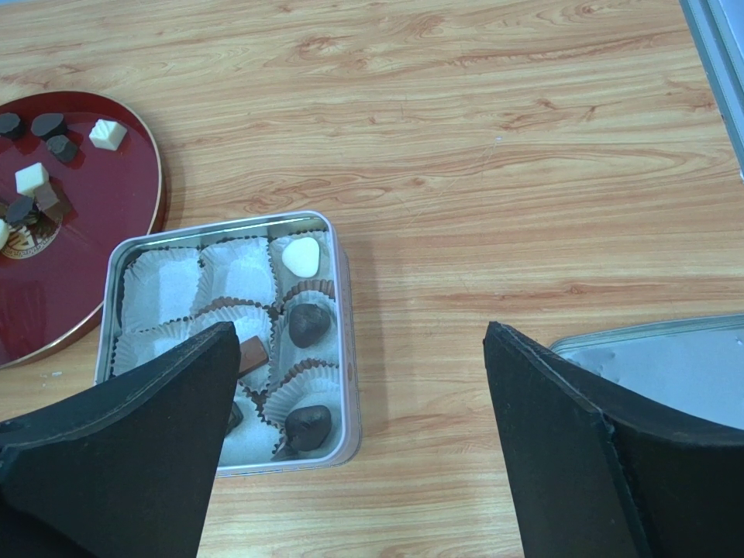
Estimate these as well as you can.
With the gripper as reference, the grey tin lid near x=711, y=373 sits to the right.
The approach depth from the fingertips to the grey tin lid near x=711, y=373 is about 9 centimeters.
